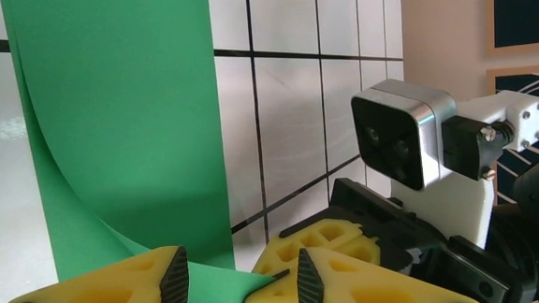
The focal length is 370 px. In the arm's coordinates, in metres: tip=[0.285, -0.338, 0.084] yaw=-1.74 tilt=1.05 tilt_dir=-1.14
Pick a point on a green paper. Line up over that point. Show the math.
Green paper: pixel (91, 238)
Where the gripper would land: (78, 226)
Offset right in the picture ≈ 0.006 m
Offset up in the picture ≈ -0.005 m
Picture right, in the arm's axes = (cos(yaw), sin(yaw)) = (cos(-1.74), sin(-1.74)) = (-0.168, -0.986)
Picture up, in the arm's axes = (-sin(yaw), cos(yaw)) = (0.986, -0.168)
Move = offset right · picture right + offset up · picture up = 0.006 · (-0.168, -0.986) + (-0.005) · (0.986, -0.168) = (-0.006, -0.005) m
Target = tip + move = (0.285, -0.338) + (-0.006, -0.005) = (0.279, -0.343) m
Length of the move = √((-0.006)² + (-0.005)²) = 0.008 m
Lined up before moving (within 0.02 m)? 0.008 < 0.02, so yes
